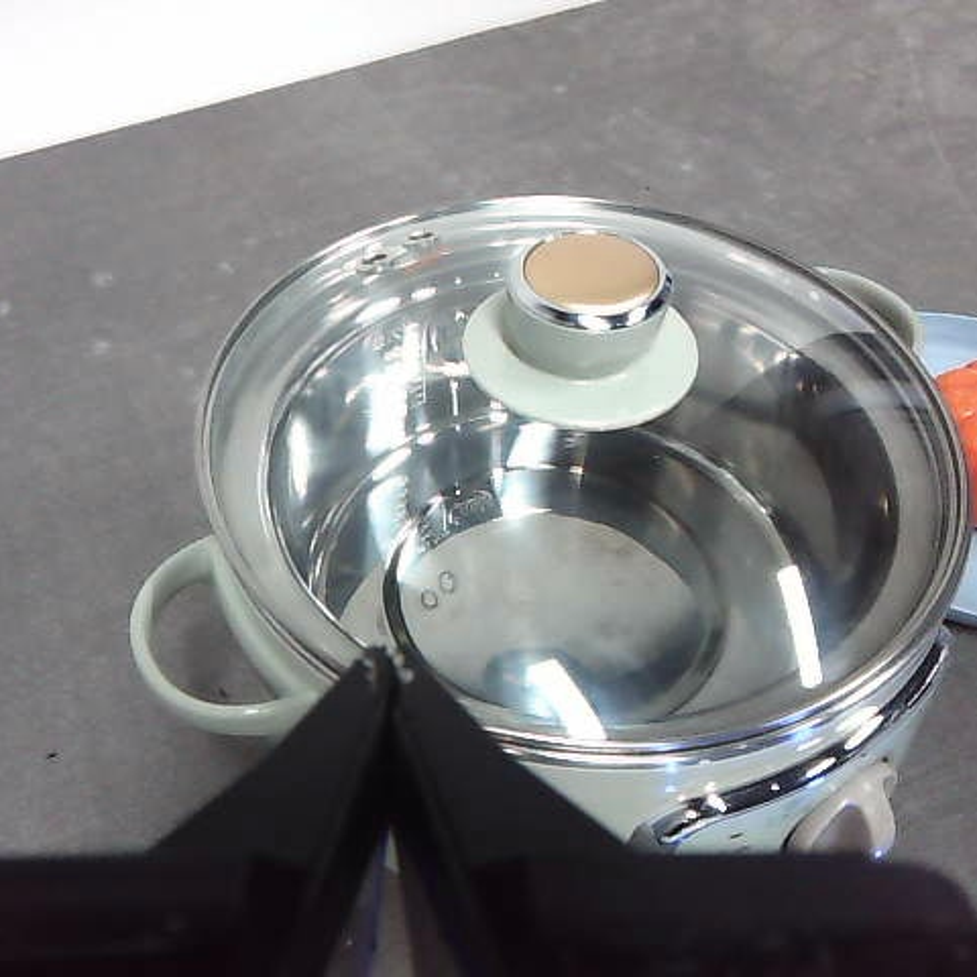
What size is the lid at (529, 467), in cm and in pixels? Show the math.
True size: about 23.2 cm
Opposite edges: (201, 439), (963, 506)
Apparent size = sqrt((963 - 201)^2 + (506 - 439)^2) = 765 px
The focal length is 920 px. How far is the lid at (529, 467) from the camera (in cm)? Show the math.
Distance from the camera = focal length * true size / apparent size = 920 * 23.2 / 765 = 27.9 cm
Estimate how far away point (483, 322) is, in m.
0.28
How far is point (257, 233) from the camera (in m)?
0.64
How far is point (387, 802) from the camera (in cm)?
11.5
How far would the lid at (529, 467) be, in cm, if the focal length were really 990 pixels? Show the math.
Distance from the camera = focal length * true size / apparent size = 990 * 23.2 / 765 = 30.0 cm
